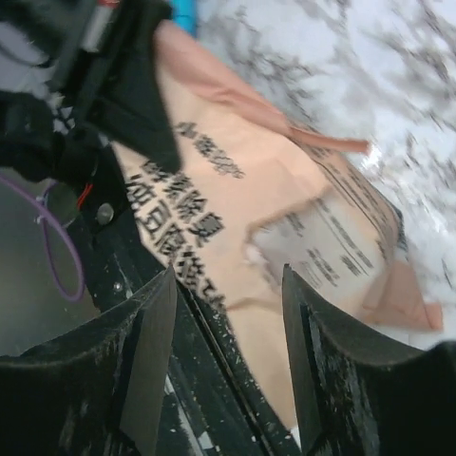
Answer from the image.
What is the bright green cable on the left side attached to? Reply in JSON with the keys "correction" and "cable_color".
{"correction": "The cable looping on the left is purple, not bright green.", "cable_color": "purple"}
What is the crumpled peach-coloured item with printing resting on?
The white and grey countertop
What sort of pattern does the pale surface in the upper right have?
Grey marble-like veining
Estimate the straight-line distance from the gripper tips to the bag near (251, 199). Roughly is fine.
About 112mm.
